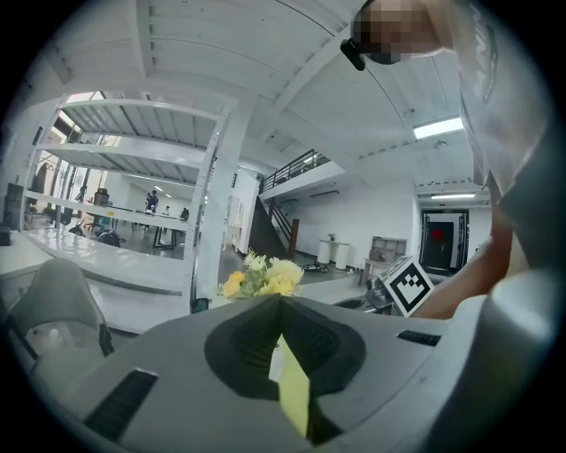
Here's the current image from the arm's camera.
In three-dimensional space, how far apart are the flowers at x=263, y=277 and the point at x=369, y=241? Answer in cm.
380.3 cm.

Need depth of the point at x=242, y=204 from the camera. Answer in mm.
4097 mm.

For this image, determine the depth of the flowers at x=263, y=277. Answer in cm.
25.9 cm.

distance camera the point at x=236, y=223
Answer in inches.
168.9 in.

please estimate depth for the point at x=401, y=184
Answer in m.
2.677 m.

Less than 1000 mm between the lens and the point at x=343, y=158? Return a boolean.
False

